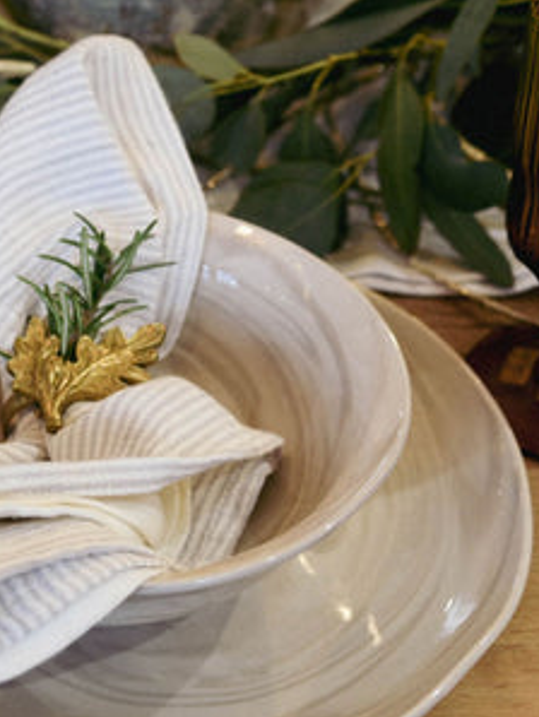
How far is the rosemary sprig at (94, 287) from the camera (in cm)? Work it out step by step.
Opposite edges: (39, 306), (156, 221)
Physical size ≈ 5.2 cm
Size in the image = √((156 - 39)² + (306 - 221)²) = 145 px
Focal length ≈ 1350 px
Distance = focal length · physical size / size in the image = 1350 · 5.2 / 145 = 48.4 cm
